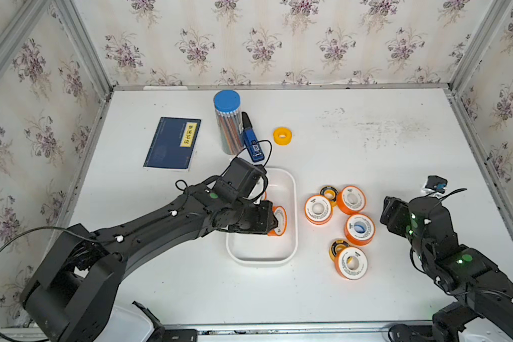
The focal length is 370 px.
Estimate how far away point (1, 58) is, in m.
0.74
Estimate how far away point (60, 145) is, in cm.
101.5
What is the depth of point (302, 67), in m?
1.23
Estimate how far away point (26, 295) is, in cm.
44.5
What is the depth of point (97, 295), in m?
0.42
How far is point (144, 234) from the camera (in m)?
0.50
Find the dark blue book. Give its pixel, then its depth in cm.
(175, 139), 108.7 cm
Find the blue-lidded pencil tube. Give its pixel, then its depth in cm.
(228, 103), 93.5 cm
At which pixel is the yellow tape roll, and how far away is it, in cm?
(282, 136), 110.3 cm
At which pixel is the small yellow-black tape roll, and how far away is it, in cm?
(336, 247), 87.4 cm
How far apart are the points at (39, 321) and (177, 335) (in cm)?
39.8
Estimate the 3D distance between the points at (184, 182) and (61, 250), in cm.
20.7
